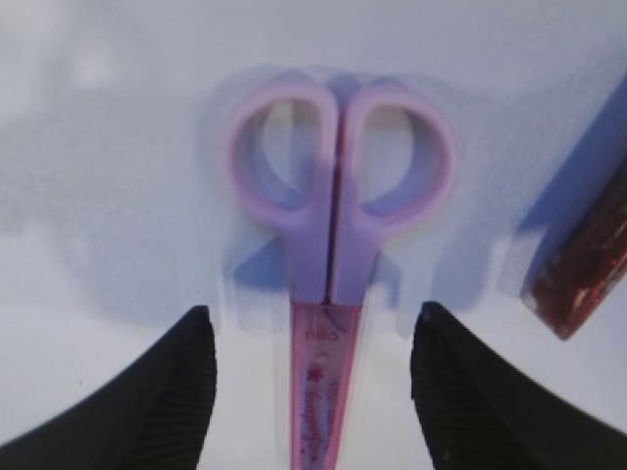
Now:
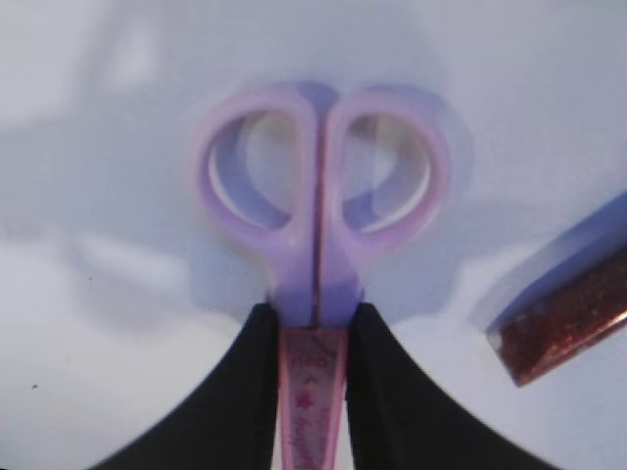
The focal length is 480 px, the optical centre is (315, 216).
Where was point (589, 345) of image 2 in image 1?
[616, 280]
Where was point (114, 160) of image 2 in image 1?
[143, 251]
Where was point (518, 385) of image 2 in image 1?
[561, 338]
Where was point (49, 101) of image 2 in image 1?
[81, 223]
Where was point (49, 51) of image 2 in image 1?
[67, 186]
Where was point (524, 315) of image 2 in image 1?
[545, 270]
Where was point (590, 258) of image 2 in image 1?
[587, 196]
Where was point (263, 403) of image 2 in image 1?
on the gripper
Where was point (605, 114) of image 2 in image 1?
[534, 64]
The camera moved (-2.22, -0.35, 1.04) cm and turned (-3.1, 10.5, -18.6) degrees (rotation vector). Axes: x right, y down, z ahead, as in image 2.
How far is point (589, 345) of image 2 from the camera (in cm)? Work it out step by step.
Match in image 1: (616, 280)
Lens distortion: small
Corrected for the turn = (616, 280) rotated by (3.1, -10.5, 18.6) degrees = (476, 320)
Shift in x = 476 - 589 = -113 px
Pixels from centre = 476 - 315 = 161 px
Depth = (focal length * move right - pixels from centre * move ahead) / shift = (480 * (-2.22) - 161 * 1.04) / (-113) = (-1065.6 - 167.44) / (-113) = -1233.04 / (-113) = 10.9 cm
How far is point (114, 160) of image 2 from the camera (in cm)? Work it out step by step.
Match in image 1: (143, 251)
Lens distortion: small
Corrected for the turn = (143, 251) rotated by (3.1, -10.5, 18.6) degrees = (39, 150)
Shift in x = 39 - 114 = -75 px
Pixels from centre = 39 - 315 = -276 px
Depth = (focal length * move right - pixels from centre * move ahead) / shift = (480 * (-2.22) - (-276) * 1.04) / (-75) = (-1065.6 - (-287.04)) / (-75) = -778.56 / (-75) = 10.4 cm
